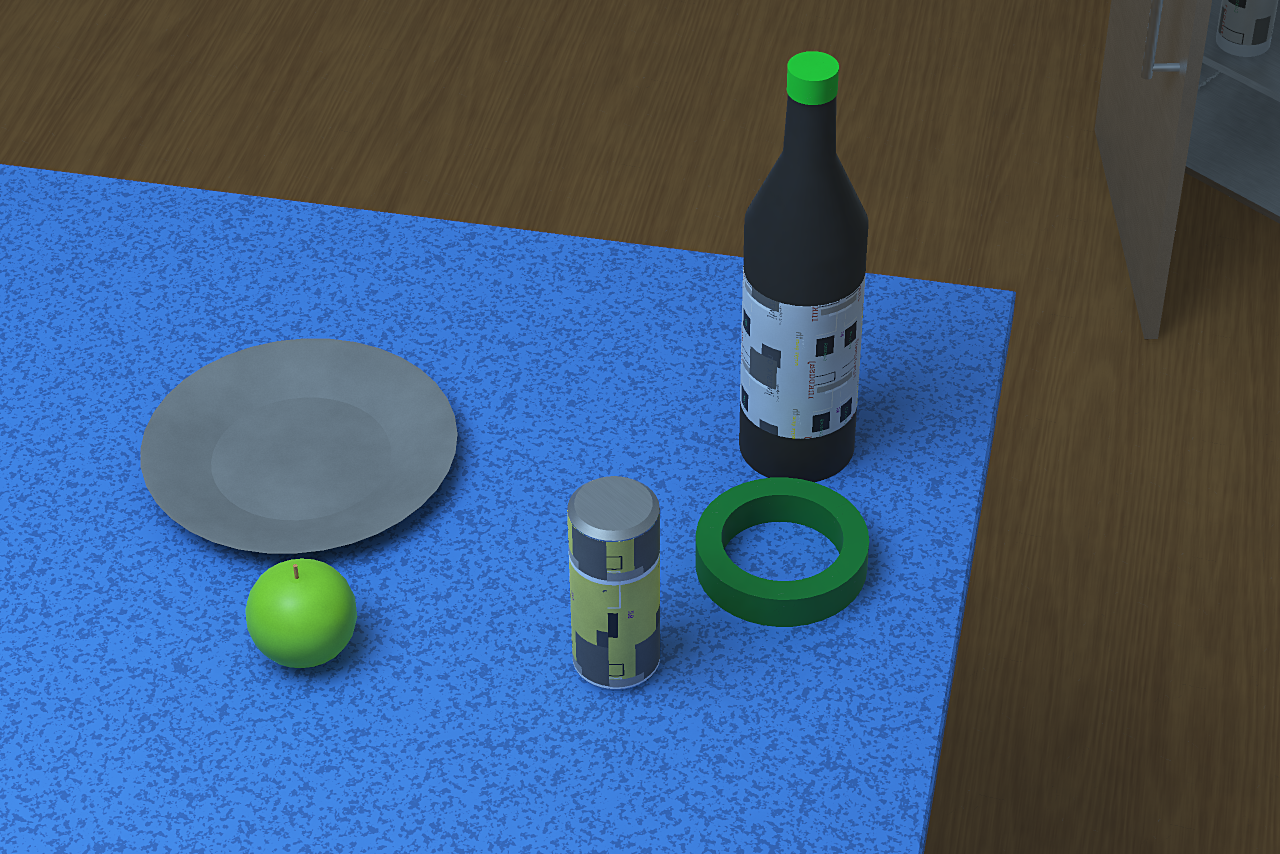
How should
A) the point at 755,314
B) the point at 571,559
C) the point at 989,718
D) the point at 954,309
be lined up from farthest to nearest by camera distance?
the point at 989,718 → the point at 954,309 → the point at 755,314 → the point at 571,559

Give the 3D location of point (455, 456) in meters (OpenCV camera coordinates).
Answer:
(-0.121, 0.019, 1.788)

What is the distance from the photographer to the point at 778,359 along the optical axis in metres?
1.699

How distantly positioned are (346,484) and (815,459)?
303 millimetres

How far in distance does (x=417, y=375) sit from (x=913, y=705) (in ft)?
1.373

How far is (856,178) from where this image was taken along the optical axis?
3018 mm

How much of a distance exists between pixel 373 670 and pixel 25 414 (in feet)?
1.116

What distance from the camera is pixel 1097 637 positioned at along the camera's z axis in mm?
2507

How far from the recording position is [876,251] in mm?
2923

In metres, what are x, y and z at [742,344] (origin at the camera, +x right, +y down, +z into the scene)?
(0.065, -0.052, 1.727)

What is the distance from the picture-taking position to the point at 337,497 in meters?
1.754

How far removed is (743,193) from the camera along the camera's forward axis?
2999 millimetres

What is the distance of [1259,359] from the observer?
279.0cm

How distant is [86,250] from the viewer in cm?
194.9

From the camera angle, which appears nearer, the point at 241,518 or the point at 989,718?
the point at 241,518

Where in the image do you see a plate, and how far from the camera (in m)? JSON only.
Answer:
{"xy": [298, 446], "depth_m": 1.790}

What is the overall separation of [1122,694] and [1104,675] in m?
0.027
